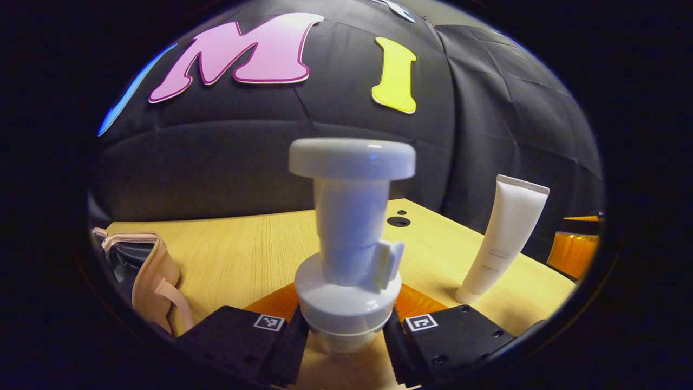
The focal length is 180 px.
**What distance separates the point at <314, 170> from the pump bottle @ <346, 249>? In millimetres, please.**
34mm

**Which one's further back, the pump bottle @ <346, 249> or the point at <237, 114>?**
the point at <237, 114>

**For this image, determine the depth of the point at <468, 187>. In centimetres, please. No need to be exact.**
56cm

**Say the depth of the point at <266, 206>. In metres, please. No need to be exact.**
0.37m

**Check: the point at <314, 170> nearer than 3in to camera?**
yes

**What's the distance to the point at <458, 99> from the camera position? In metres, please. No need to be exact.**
0.48m

